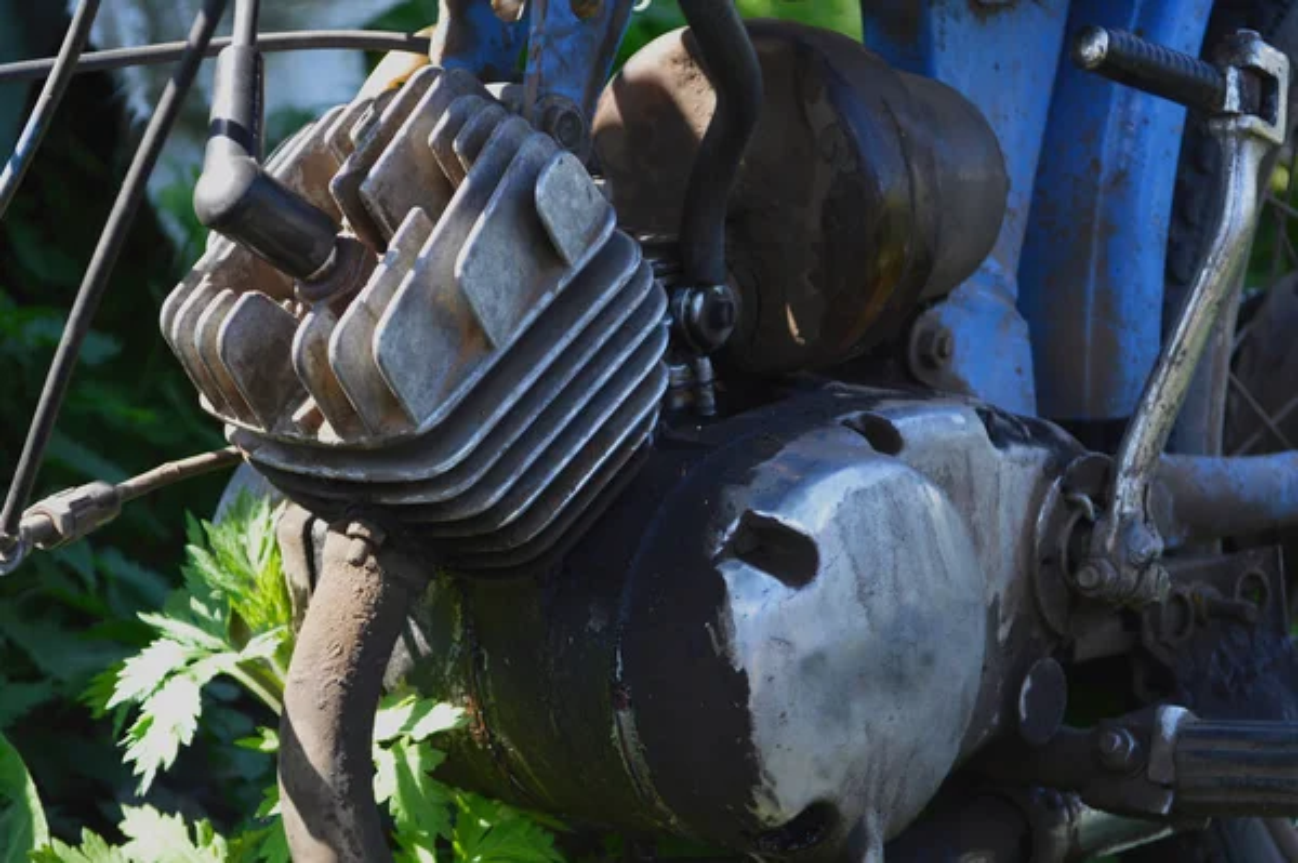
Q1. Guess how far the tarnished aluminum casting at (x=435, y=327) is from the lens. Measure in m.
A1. The tarnished aluminum casting at (x=435, y=327) is at a depth of 0.82 meters.

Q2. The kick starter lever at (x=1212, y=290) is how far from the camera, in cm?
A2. The kick starter lever at (x=1212, y=290) has a depth from the camera of 102 centimeters.

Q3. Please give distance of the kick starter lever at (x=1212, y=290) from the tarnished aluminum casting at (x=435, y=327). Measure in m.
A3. In the real scene, the kick starter lever at (x=1212, y=290) and the tarnished aluminum casting at (x=435, y=327) are separated by 0.32 meters, point to point.

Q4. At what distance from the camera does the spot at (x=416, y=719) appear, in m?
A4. The distance between the lens and the spot at (x=416, y=719) is 0.91 meters.

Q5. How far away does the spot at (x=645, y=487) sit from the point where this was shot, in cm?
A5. In this image, the depth of the spot at (x=645, y=487) is roughly 91 centimeters.

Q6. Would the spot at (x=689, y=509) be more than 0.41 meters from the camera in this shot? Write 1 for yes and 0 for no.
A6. 1

